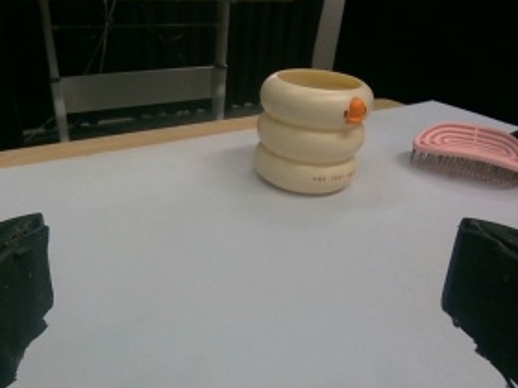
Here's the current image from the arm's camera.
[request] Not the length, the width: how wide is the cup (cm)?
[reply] For the cup, the width is 9.8 centimeters.
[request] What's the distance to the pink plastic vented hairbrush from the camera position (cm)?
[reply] The pink plastic vented hairbrush sits 43.0 centimeters from the camera.
